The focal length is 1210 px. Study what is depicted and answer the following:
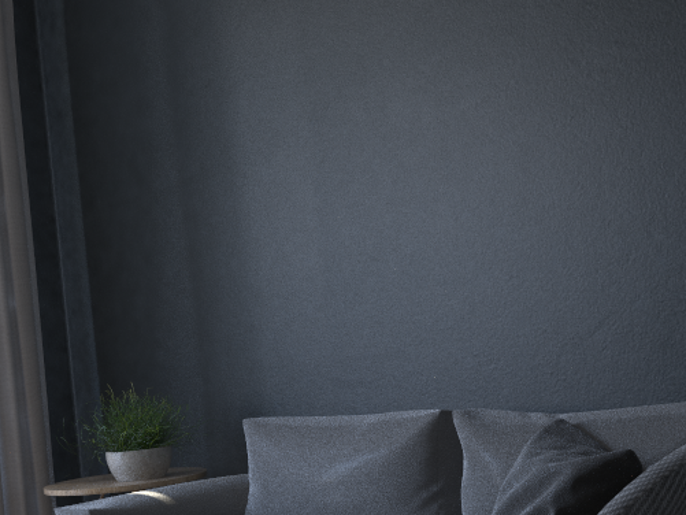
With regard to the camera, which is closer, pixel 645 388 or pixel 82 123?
pixel 645 388

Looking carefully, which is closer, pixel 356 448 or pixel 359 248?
pixel 356 448

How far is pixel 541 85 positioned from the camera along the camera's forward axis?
11.8 feet

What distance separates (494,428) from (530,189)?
0.74m

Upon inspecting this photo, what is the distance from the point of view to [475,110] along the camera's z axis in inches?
148

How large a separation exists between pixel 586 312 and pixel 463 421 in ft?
1.57

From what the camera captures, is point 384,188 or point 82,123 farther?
point 82,123

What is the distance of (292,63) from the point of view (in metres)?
4.29

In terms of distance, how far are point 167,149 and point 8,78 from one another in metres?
0.77

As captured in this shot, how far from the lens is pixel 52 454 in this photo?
510cm

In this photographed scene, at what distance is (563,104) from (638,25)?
305 millimetres

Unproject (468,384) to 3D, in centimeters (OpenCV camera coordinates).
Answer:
(39, 39, 378)

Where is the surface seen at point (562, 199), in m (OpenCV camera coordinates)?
(0.63, -0.17, 3.55)

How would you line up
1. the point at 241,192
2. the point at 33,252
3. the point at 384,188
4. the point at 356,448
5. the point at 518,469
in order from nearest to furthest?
the point at 518,469
the point at 356,448
the point at 384,188
the point at 241,192
the point at 33,252

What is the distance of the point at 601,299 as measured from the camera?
3.46 m

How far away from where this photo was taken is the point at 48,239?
5.24 metres

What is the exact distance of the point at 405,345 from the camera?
3951 mm

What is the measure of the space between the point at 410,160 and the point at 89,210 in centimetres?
175

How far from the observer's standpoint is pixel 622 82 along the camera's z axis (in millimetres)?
3419

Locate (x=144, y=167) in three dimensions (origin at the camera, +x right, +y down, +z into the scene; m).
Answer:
(-0.79, -0.36, 4.86)

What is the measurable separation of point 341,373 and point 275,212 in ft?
2.09

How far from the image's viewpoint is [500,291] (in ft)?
12.1

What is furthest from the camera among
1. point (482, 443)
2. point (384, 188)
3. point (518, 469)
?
point (384, 188)
